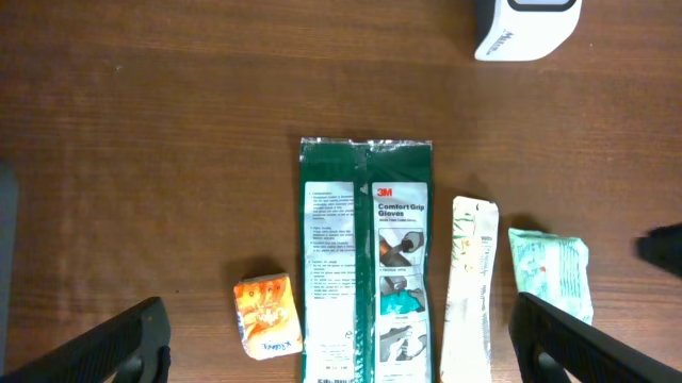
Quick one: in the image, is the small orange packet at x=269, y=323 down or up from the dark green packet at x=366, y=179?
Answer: down
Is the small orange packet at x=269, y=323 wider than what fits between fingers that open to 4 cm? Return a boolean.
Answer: true
